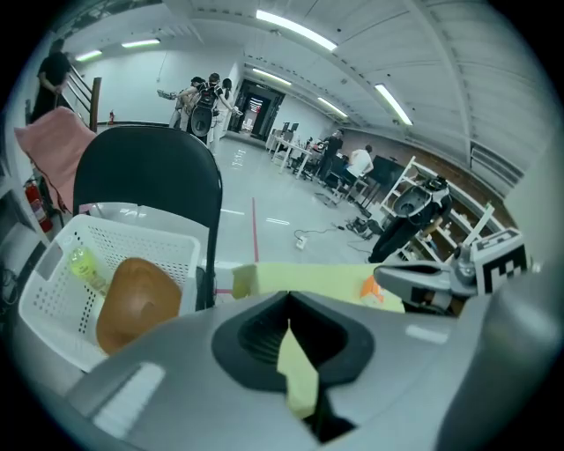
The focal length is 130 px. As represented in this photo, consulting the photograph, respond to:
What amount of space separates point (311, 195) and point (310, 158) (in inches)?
58.92

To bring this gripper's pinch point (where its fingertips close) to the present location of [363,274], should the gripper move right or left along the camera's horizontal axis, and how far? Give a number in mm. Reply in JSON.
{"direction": "right", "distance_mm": 424}

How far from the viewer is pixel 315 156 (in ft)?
11.30

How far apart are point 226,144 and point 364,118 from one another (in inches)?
191.42

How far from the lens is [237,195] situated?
5.261ft

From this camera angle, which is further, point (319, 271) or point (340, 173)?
point (340, 173)

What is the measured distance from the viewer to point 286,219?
1613 mm

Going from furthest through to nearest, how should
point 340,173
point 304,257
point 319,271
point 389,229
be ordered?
point 340,173 > point 389,229 > point 304,257 > point 319,271

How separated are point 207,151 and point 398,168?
13.827ft

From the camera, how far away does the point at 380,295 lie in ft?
1.56

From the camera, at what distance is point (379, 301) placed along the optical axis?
460 millimetres

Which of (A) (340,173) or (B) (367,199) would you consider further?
(B) (367,199)

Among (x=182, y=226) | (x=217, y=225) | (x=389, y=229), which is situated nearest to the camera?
(x=217, y=225)

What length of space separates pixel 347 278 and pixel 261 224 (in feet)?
3.24

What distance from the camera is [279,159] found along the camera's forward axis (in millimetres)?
3750

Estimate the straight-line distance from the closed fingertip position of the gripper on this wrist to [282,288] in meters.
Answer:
0.36

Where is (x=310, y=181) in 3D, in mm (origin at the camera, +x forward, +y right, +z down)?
(3656, 694, -1247)

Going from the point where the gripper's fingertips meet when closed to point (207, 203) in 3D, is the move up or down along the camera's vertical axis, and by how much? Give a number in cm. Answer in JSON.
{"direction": "up", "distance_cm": 10.2}

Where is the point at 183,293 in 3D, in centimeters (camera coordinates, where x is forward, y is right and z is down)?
(14.9, -14.7, 9.8)

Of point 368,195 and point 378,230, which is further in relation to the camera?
point 368,195

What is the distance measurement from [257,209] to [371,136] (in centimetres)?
504.1

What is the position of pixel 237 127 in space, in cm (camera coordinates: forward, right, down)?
(472.7, -208.6, -420.6)

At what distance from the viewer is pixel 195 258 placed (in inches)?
7.80

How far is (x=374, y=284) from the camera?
52.3 centimetres

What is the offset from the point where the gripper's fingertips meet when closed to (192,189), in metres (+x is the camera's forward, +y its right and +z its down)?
(0.135, -0.208, -0.130)

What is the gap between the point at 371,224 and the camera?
8.926 feet

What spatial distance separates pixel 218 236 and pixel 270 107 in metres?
5.86
